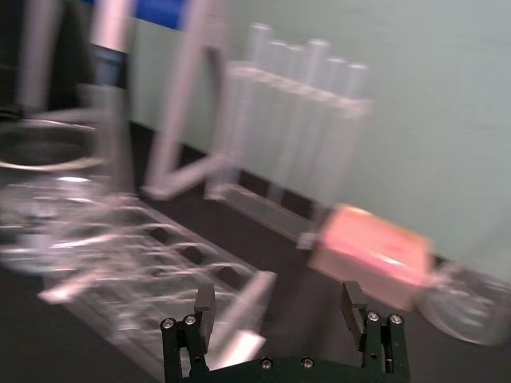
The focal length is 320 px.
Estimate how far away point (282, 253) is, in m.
0.398
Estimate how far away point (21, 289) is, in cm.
28.1
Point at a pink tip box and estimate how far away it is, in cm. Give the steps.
Pixel: (364, 249)
Edges: (321, 233), (425, 279)
Size in the image = √((425 − 321)² + (279 − 233)²) = 114 px
Actual size ≈ 12.1 cm
Depth = focal length × actual size ÷ size in the image = 320 × 12.1 ÷ 114 = 34.0 cm
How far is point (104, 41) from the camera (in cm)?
38.5
